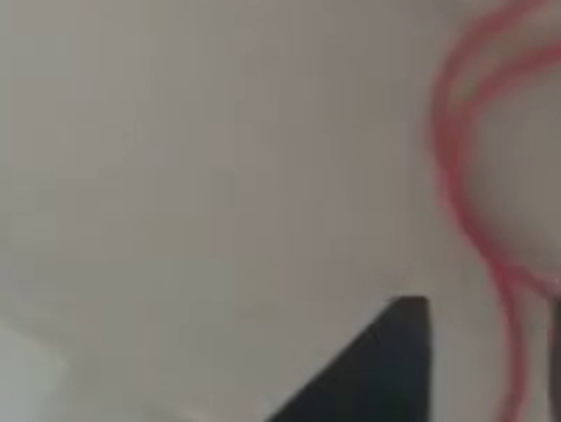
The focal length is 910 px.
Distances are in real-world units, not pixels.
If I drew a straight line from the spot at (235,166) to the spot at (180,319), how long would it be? 3.2 centimetres
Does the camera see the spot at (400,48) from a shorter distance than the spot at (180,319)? Yes
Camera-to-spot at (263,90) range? 15.1 centimetres
